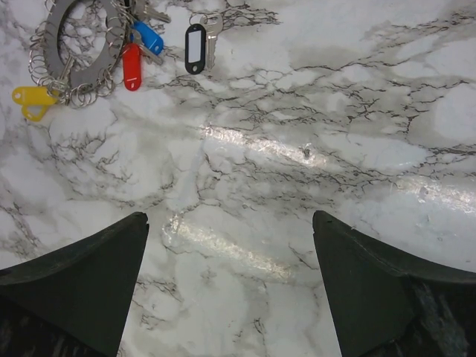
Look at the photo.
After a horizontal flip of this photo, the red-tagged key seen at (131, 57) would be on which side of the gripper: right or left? Right.
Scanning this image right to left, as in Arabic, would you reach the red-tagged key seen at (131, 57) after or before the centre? After.
